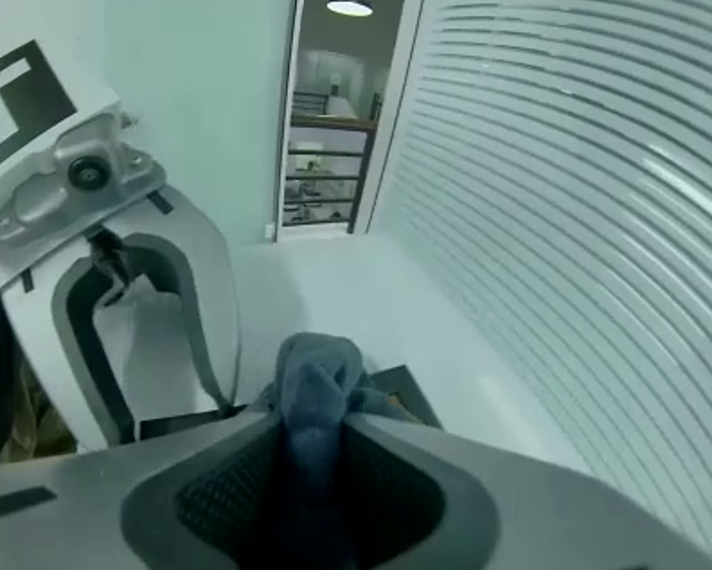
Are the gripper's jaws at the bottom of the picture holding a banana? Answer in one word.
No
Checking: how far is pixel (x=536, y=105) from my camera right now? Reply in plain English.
The z-distance from the camera to pixel (x=536, y=105) is 293mm.
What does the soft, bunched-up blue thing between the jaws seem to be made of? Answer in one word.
Fabric
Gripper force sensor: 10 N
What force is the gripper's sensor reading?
10 N
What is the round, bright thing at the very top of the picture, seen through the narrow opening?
A ceiling light
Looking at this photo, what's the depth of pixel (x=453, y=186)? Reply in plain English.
The camera is separated from pixel (x=453, y=186) by 435mm.
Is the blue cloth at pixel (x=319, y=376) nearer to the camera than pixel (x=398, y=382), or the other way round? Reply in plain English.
In the depth comparison of pixel (x=398, y=382) and the blue cloth at pixel (x=319, y=376), the closer one is the blue cloth at pixel (x=319, y=376).
